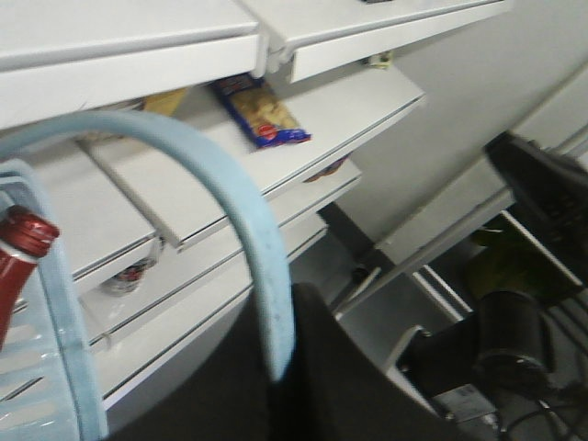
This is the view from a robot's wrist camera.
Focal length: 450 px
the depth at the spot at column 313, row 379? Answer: ~7.4 cm
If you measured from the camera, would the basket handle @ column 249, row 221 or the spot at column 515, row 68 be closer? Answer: the basket handle @ column 249, row 221
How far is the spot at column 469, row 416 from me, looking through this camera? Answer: ~52.3 cm
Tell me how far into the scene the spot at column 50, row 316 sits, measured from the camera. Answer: ~31.7 cm
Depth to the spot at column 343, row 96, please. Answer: ~102.7 cm
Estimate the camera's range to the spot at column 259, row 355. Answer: ~8.2 cm
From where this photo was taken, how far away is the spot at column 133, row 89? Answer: ~28.3 cm
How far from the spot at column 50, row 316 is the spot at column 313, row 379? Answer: ~29.9 cm
